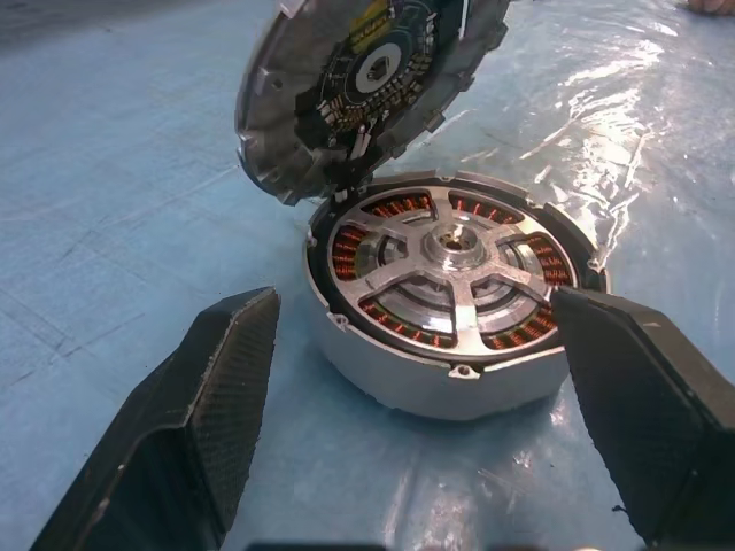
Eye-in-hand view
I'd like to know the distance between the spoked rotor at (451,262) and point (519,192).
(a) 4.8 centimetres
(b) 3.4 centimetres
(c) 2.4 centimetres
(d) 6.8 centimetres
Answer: a
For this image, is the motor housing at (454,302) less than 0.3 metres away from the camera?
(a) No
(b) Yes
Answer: b
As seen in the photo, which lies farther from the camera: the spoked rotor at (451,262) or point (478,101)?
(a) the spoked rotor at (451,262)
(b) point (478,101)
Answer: b
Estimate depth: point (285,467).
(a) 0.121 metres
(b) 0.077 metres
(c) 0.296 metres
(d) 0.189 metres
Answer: a
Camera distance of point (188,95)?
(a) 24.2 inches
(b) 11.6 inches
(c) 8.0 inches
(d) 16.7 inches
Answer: b
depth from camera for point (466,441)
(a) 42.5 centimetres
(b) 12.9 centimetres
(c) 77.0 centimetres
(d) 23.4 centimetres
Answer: b
